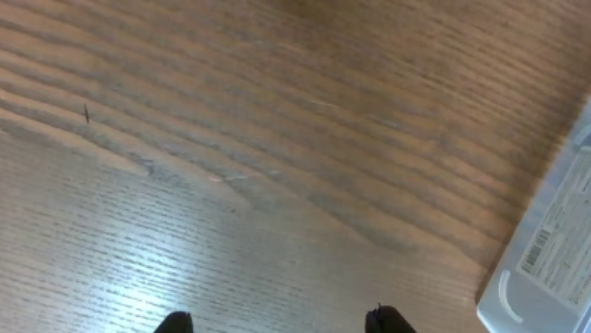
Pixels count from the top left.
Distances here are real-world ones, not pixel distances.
the point at (x=401, y=3) → the point at (x=19, y=265) length: 262 millimetres
depth of the point at (x=411, y=250): 291 millimetres
the point at (x=216, y=98) z-depth: 261 millimetres
